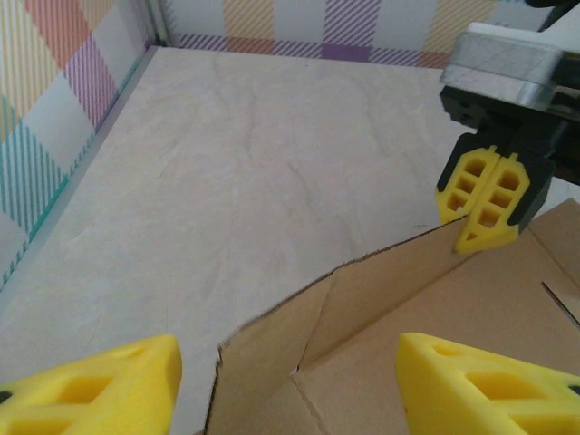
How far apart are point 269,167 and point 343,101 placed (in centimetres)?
16.9

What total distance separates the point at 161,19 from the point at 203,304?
0.520m

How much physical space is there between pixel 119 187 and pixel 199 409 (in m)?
0.265

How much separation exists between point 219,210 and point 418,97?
13.56 inches

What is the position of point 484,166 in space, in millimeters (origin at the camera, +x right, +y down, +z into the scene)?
(118, -31, 208)

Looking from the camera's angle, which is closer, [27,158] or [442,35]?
[27,158]

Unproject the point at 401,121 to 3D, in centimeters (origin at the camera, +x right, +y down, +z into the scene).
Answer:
(16.3, -13.5, 49.4)

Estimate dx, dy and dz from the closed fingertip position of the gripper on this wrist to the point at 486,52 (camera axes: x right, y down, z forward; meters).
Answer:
(0.086, -0.107, 0.059)

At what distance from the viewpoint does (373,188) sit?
1.390ft

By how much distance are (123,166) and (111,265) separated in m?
0.139

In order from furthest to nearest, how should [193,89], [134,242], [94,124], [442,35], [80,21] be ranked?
[442,35]
[193,89]
[94,124]
[80,21]
[134,242]

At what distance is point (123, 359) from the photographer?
0.076 m

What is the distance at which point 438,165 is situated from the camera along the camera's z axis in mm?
447

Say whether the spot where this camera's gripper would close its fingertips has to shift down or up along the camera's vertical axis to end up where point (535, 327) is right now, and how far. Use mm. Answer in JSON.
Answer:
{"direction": "down", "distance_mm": 63}

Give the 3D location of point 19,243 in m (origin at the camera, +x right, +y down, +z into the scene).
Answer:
(-0.286, 0.027, 0.379)

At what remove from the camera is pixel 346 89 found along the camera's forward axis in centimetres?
53.4

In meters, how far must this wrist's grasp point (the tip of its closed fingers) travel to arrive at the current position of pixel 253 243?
0.287

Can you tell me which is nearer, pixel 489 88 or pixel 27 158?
pixel 489 88

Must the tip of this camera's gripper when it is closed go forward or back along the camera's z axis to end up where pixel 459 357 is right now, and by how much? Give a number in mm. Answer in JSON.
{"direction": "back", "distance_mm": 18}

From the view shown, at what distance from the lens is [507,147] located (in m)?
0.199

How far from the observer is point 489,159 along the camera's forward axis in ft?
0.664

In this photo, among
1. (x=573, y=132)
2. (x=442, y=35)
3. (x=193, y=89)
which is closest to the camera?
(x=573, y=132)

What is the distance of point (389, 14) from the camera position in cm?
58.1

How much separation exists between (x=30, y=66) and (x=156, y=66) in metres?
0.213

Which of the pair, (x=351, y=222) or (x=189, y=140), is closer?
(x=351, y=222)

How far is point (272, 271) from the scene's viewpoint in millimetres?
359

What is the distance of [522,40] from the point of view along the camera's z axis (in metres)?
0.143
